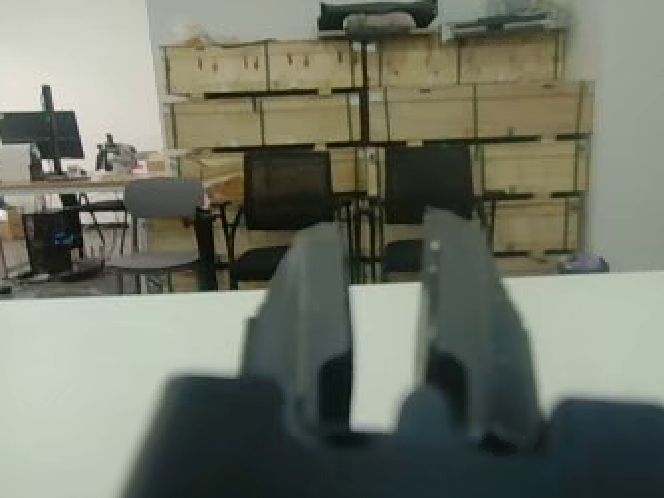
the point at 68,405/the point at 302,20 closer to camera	point at 68,405
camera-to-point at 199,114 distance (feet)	9.9
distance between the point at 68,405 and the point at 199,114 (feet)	9.0
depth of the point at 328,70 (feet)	9.6
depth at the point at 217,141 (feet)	10.0
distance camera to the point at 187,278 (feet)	8.8
